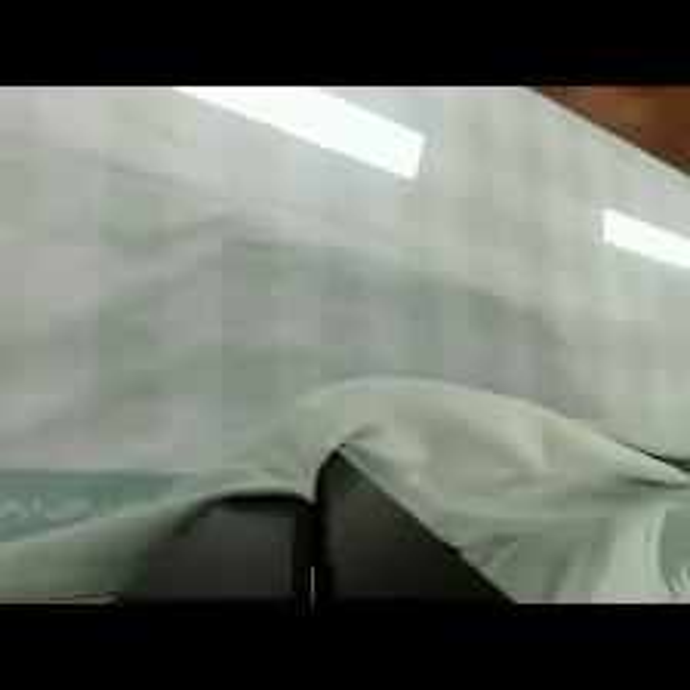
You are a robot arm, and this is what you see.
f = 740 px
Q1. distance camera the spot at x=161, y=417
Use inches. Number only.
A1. 16.5

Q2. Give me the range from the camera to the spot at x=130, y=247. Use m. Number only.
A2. 0.431

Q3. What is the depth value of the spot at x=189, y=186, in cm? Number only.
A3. 46.6

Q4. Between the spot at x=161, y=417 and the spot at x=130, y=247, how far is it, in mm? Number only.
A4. 101

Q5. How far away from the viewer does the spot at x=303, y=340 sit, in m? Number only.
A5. 0.495

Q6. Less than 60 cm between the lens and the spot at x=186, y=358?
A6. yes

